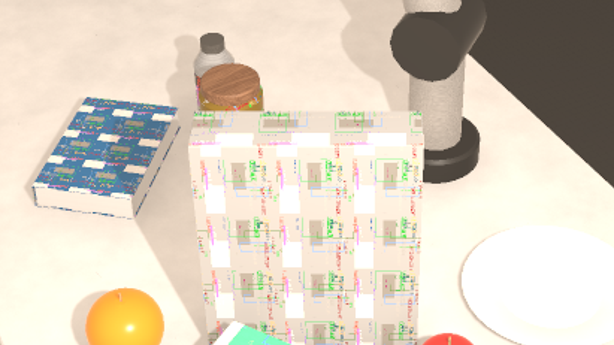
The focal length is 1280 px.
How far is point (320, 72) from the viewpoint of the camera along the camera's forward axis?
1686mm

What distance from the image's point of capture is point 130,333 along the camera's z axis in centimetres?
125.0

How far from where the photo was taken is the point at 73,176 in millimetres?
1482

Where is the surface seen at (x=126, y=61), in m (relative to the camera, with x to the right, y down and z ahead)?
(-0.244, -0.149, 1.717)

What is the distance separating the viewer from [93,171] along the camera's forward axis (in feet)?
4.886

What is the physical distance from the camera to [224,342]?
1.218 m

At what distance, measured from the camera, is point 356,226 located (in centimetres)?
119.5

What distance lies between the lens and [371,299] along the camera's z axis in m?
1.255

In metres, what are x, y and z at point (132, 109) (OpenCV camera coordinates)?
(-0.216, -0.078, 1.580)

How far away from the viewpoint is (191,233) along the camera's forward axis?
1446 mm

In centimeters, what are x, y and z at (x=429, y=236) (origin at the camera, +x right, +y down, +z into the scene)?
(13.7, 7.2, 143.2)

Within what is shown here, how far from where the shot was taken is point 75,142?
1.532 meters
